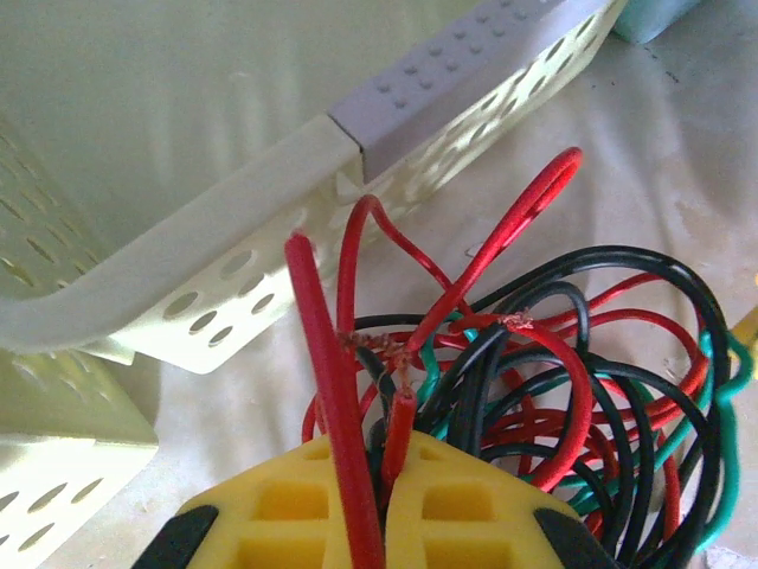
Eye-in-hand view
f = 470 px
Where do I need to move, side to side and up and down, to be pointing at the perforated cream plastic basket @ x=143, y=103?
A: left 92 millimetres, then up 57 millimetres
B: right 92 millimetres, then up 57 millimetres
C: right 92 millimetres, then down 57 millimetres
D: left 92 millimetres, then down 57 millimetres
A: left 92 millimetres, then up 57 millimetres

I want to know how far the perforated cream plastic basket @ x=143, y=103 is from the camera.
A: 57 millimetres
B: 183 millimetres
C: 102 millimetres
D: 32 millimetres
B: 183 millimetres

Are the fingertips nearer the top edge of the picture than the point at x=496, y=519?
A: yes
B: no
A: yes

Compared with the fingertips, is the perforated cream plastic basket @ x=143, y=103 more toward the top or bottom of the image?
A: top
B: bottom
A: top

